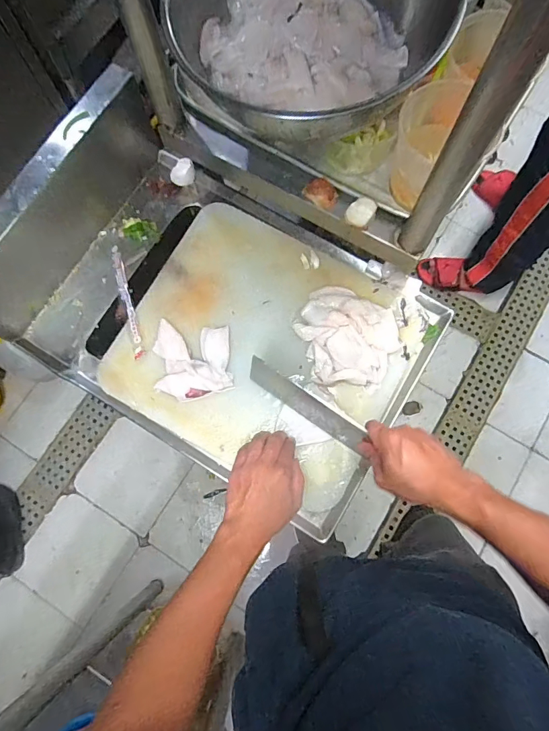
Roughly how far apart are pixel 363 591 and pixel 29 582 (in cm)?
118.5

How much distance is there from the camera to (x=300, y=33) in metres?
0.480

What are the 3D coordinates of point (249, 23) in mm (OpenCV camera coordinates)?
(-29, -398, 496)

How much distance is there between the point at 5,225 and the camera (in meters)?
0.538

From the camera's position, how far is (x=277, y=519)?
0.484 meters

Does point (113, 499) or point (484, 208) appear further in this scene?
point (484, 208)

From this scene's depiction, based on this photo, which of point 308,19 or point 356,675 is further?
point 308,19

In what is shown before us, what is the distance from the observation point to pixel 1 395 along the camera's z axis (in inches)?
52.48

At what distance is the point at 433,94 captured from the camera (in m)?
0.543

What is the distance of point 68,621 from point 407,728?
4.172ft

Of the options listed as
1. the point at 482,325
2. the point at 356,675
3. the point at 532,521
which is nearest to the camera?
the point at 356,675

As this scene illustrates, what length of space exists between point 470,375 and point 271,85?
3.857 ft

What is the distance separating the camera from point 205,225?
648 millimetres

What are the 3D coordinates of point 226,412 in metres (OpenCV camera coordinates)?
(-0.068, 0.066, 0.585)

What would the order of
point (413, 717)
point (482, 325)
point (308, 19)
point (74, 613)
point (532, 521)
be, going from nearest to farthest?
1. point (413, 717)
2. point (532, 521)
3. point (308, 19)
4. point (74, 613)
5. point (482, 325)

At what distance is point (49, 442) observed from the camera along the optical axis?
4.463ft

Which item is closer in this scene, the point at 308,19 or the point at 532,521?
the point at 532,521

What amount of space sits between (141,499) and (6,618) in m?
0.559

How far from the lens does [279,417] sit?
0.592 metres

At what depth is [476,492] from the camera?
413 mm

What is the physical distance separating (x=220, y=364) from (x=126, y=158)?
377mm

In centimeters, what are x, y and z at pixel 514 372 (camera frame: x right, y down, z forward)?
(79.4, 2.3, 138.4)

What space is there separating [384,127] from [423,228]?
0.171 metres
